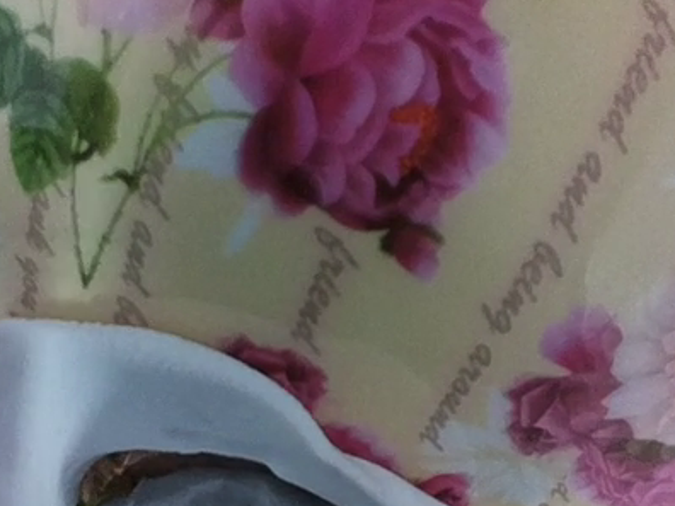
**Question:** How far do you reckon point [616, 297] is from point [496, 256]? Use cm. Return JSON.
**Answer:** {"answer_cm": 1.6}

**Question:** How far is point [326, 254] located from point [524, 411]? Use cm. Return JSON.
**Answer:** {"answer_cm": 3.3}

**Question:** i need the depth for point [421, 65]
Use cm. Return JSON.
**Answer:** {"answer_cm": 5.6}

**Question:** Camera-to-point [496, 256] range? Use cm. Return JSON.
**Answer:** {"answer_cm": 6.3}

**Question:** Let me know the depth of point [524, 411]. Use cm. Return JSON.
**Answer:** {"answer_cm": 7.2}

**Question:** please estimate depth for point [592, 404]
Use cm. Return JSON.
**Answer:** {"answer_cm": 7.0}

